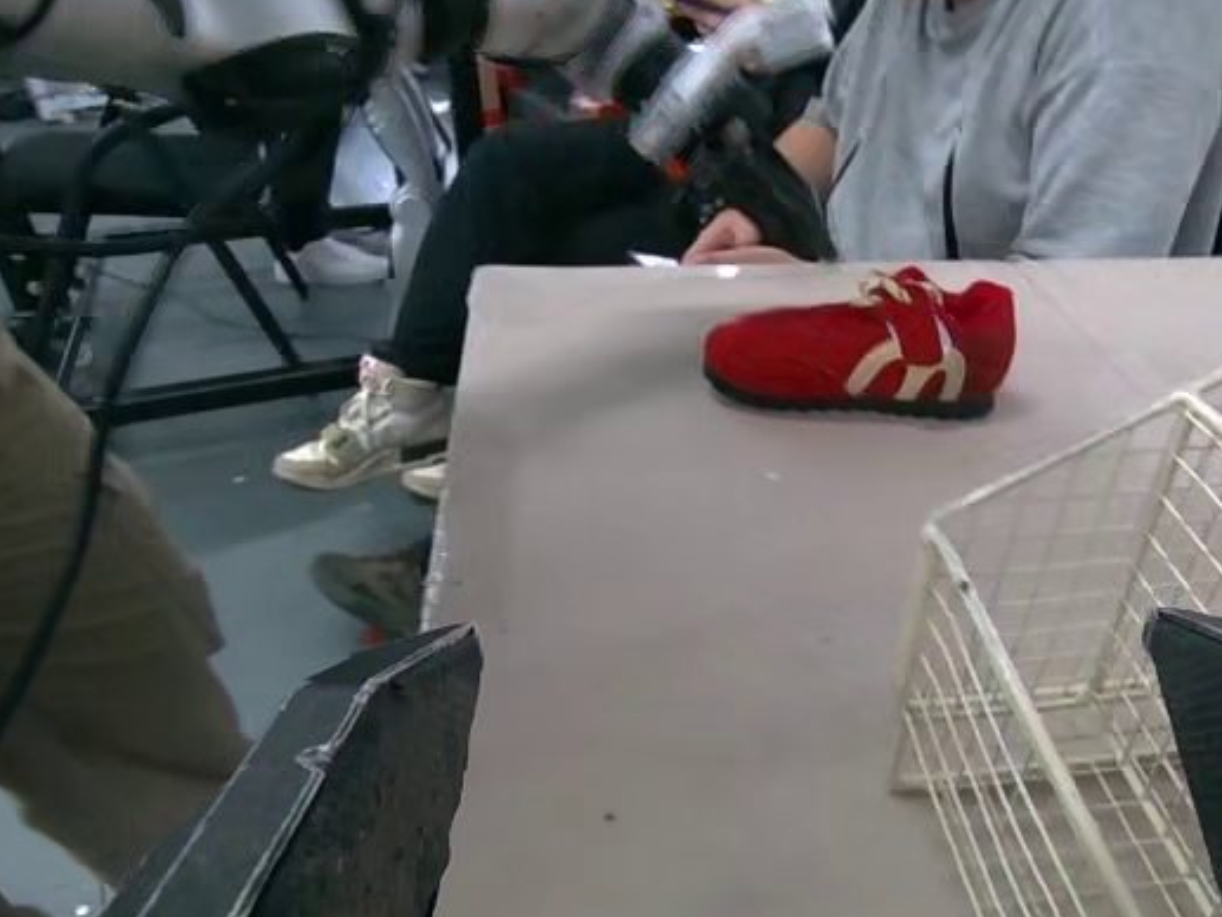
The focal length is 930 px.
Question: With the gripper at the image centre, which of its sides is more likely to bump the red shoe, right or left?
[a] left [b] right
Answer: b

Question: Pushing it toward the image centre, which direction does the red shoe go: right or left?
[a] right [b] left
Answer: b

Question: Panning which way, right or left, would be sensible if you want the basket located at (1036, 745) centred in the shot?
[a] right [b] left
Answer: a

